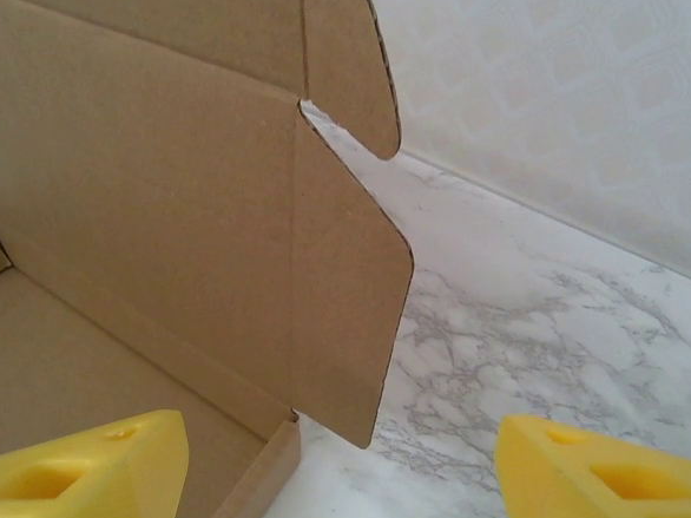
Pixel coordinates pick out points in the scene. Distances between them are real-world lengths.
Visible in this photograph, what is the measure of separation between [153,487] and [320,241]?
0.083 meters

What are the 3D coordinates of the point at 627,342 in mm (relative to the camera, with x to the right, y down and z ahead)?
(200, 59, 329)

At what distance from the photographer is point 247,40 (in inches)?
4.78

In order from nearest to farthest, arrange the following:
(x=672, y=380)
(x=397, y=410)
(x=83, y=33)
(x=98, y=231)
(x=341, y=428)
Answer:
1. (x=83, y=33)
2. (x=341, y=428)
3. (x=98, y=231)
4. (x=397, y=410)
5. (x=672, y=380)

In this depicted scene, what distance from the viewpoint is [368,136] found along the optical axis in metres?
0.106

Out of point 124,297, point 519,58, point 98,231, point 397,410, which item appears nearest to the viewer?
point 98,231

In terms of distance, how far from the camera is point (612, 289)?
36.4 cm

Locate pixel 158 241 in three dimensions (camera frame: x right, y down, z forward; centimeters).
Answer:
(-8.4, -0.8, 20.7)

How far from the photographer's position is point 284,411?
9.12 inches

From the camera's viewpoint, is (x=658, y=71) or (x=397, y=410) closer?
(x=397, y=410)

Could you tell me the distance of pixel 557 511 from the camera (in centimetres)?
7.0

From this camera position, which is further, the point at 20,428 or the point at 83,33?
the point at 20,428

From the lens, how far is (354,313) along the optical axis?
151 millimetres

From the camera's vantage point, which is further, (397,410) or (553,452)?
(397,410)

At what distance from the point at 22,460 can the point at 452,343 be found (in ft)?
0.930

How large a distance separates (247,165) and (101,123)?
0.253 feet

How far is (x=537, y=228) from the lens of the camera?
0.409 m

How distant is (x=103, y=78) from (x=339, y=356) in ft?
0.436

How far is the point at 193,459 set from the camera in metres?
0.261

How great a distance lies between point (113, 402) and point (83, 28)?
0.703 feet

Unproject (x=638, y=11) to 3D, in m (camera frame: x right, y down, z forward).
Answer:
(0.199, -0.168, 0.314)

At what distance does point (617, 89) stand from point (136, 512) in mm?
402

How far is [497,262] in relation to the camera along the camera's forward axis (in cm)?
37.9
